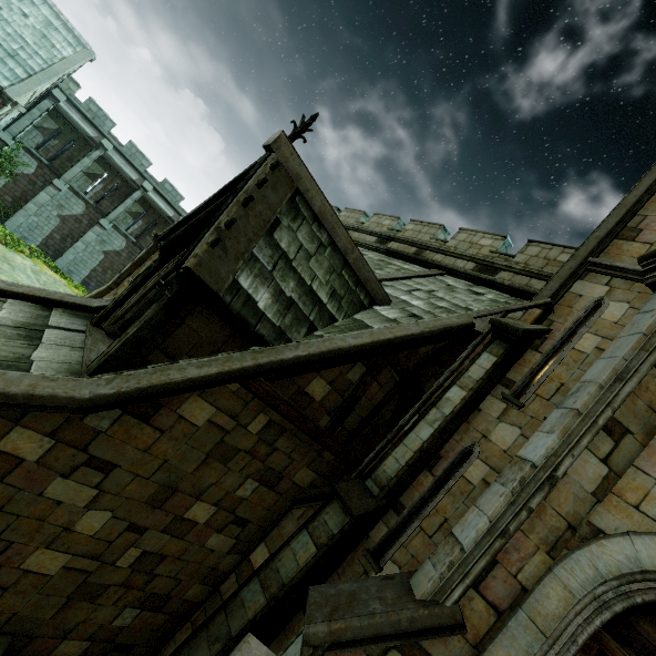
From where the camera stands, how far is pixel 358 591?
4.69m

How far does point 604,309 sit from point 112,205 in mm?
32721

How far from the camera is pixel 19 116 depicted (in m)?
24.4

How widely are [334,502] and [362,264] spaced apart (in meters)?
5.57

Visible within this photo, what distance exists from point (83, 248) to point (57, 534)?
93.1 ft

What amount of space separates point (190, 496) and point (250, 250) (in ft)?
15.9

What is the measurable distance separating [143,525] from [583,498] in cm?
706

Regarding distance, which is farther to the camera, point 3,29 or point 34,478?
point 3,29

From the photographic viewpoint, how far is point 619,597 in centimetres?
379

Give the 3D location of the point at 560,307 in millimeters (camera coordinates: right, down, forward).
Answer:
(5385, -483, 8245)

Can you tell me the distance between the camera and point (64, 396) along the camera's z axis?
15.9ft

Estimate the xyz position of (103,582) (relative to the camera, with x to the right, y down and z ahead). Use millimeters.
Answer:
(-4139, 4684, 6515)

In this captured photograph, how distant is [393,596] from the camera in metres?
4.46

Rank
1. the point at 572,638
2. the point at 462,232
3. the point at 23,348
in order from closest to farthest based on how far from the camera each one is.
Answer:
the point at 572,638
the point at 23,348
the point at 462,232

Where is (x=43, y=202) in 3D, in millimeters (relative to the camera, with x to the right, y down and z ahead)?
(-20705, -9184, 25782)

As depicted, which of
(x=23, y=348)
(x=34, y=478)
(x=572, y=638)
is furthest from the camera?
(x=23, y=348)

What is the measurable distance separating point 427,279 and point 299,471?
323 inches

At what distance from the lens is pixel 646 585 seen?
372cm

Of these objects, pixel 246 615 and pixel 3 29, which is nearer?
pixel 246 615

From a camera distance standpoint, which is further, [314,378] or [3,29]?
[3,29]

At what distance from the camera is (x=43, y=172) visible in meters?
25.7

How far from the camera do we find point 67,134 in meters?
25.7

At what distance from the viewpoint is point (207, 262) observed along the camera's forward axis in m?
5.85
